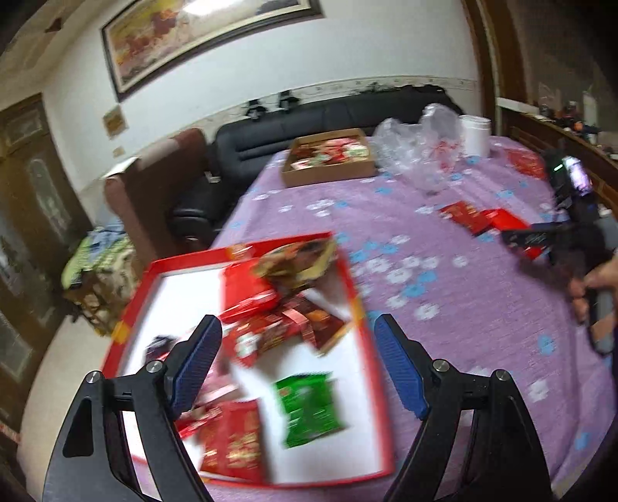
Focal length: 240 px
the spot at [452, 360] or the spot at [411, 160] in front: spot at [452, 360]
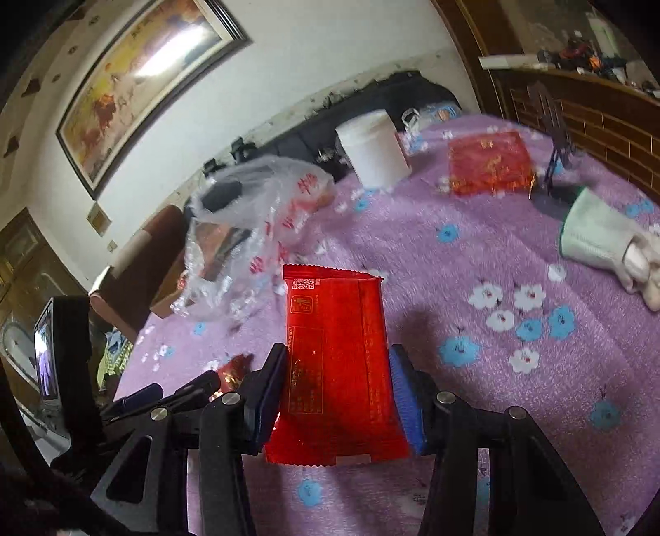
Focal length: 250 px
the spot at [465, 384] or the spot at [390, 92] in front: spot at [465, 384]
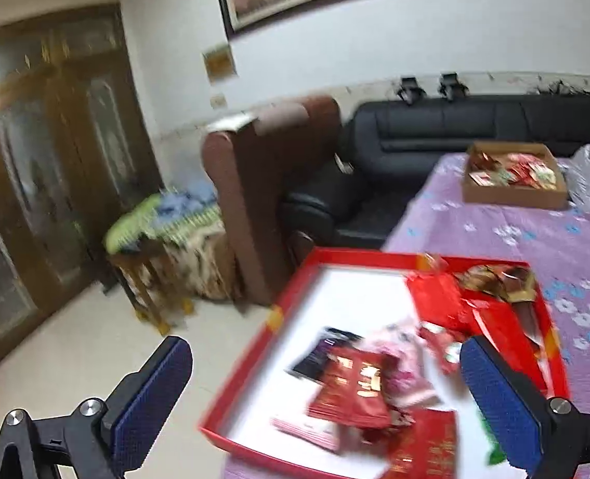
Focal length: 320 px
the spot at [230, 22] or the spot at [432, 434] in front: spot at [432, 434]
